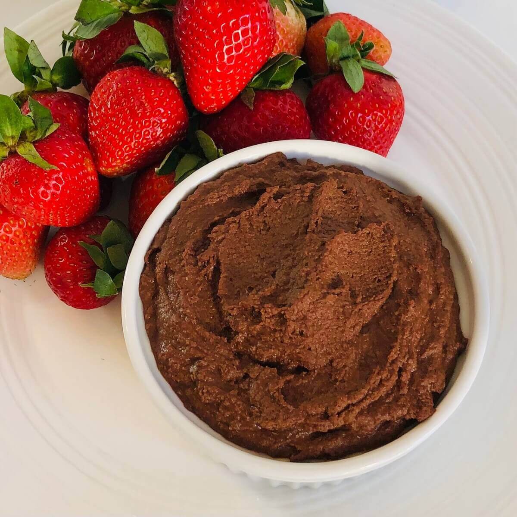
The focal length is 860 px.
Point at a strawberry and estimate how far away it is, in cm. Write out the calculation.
Location: (136, 109)
Endpoints: (117, 175), (157, 32)
Size in the image = sqrt((157 - 117)^2 + (175 - 32)^2) = 148 px
Physical size: about 4.7 cm
Depth = focal length * physical size / size in the image = 860 * 4.7 / 148 = 27.3 cm
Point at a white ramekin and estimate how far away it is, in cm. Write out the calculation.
Location: (344, 465)
Endpoints: (145, 385), (476, 253)
Size in the image = sqrt((476 - 145)^2 + (385 - 253)^2) = 356 px
Physical size: about 10.3 cm
Depth = focal length * physical size / size in the image = 860 * 10.3 / 356 = 24.9 cm
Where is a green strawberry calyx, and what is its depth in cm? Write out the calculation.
Location: (109, 258)
Endpoints: (102, 297), (116, 220)
Size in the image = sqrt((116 - 102)^2 + (297 - 220)^2) = 78 px
Physical size: about 2.5 cm
Depth = focal length * physical size / size in the image = 860 * 2.5 / 78 = 27.6 cm
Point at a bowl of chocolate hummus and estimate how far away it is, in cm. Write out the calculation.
Location: (306, 310)
Endpoints: (125, 284), (484, 334)
Size in the image = sqrt((484 - 125)^2 + (334 - 284)^2) = 362 px
Physical size: about 10.3 cm
Depth = focal length * physical size / size in the image = 860 * 10.3 / 362 = 24.5 cm
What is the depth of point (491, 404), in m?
0.27
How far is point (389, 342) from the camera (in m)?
0.24
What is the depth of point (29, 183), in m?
0.26
